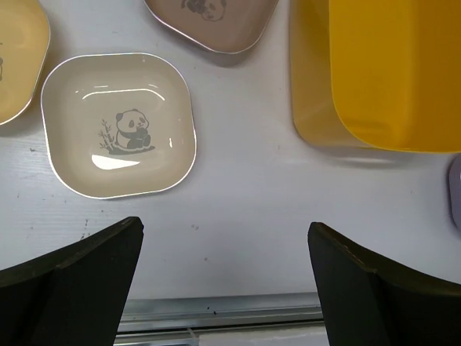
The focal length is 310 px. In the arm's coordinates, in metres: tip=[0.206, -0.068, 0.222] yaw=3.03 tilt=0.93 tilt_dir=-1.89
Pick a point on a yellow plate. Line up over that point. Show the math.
Yellow plate: at (17, 27)
Going straight down, the gripper lands at: (182, 209)
Gap right in the image ≈ -0.169 m
Gap up in the image ≈ 0.185 m
Image right, in the arm's axes = (cos(yaw), sin(yaw)) = (cos(3.03), sin(3.03)) = (-0.994, 0.111)
Image up, in the arm's axes = (-sin(yaw), cos(yaw)) = (-0.111, -0.994)
Move = gap right × image right + gap up × image up = -0.169 × (-0.994, 0.111) + 0.185 × (-0.111, -0.994) = (0.147, -0.203) m
Target = tip + move = (0.206, -0.068) + (0.147, -0.203) = (0.353, -0.271) m
Distance to move = √(0.147² + (-0.203)²) = 0.251 m
Lined up before moving (within 0.02 m)? 0.251 ≥ 0.02, so no
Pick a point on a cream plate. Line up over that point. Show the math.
Cream plate: at (118, 121)
Going straight down, the gripper lands at: (182, 209)
Gap right in the image ≈ -0.070 m
Gap up in the image ≈ 0.098 m
Image right, in the arm's axes = (cos(yaw), sin(yaw)) = (cos(3.03), sin(3.03)) = (-0.994, 0.111)
Image up, in the arm's axes = (-sin(yaw), cos(yaw)) = (-0.111, -0.994)
Move = gap right × image right + gap up × image up = -0.070 × (-0.994, 0.111) + 0.098 × (-0.111, -0.994) = (0.059, -0.105) m
Target = tip + move = (0.206, -0.068) + (0.059, -0.105) = (0.265, -0.173) m
Distance to move = √(0.059² + (-0.105)²) = 0.120 m
Lined up before moving (within 0.02 m)? 0.120 ≥ 0.02, so no
